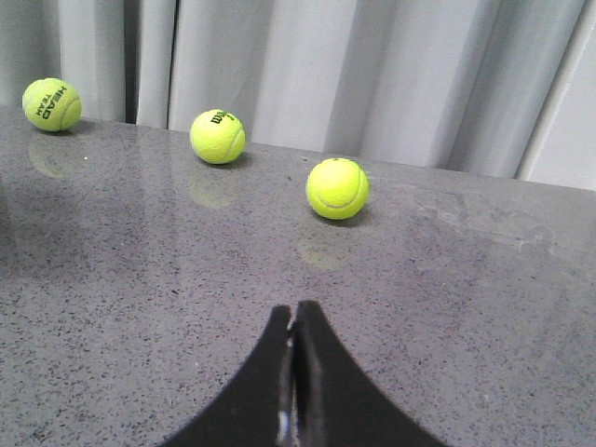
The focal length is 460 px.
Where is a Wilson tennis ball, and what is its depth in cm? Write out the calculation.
Position in the image: (52, 106)
Opposite edges: (52, 78), (52, 130)
Size in the image = 130 − 78 = 52 px
True size ≈ 6.4 cm
Depth = focal length × true size ÷ size in the image = 460 × 6.4 ÷ 52 = 56.6 cm
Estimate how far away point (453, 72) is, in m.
0.631
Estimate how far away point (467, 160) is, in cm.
71.4
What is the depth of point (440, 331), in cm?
36.4
